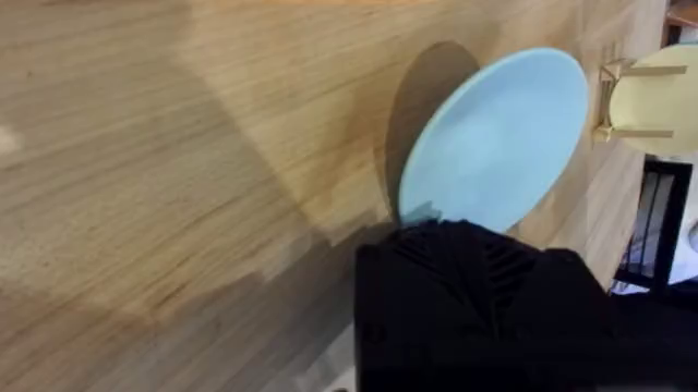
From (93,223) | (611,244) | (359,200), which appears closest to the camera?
(93,223)

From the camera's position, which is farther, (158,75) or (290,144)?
(290,144)

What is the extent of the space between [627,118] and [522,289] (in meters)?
0.412

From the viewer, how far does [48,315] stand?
0.094m

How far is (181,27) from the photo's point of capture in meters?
0.105

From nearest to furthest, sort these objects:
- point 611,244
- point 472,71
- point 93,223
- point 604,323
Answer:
point 93,223
point 604,323
point 472,71
point 611,244

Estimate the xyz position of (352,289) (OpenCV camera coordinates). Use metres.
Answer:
(0.003, 0.040, 0.178)

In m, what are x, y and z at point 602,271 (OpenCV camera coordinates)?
(0.426, 0.119, 0.659)

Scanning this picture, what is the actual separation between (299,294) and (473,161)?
4.15 inches

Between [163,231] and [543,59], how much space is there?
0.539ft

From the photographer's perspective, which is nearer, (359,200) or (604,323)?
(604,323)

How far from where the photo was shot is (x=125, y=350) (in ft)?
0.356

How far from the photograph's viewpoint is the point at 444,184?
0.191 meters

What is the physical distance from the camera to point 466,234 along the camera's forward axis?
17.2 centimetres

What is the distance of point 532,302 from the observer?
138 millimetres

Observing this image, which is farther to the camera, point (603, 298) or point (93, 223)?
point (603, 298)

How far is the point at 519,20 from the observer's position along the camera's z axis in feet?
0.851

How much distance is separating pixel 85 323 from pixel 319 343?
0.091 metres

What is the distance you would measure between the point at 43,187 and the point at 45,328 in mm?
34

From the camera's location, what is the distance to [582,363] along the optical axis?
0.344 ft

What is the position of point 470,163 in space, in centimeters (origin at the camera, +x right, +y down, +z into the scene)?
(6.1, -1.8, 19.4)

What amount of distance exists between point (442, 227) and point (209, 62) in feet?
0.382

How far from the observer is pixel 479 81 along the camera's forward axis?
166 millimetres
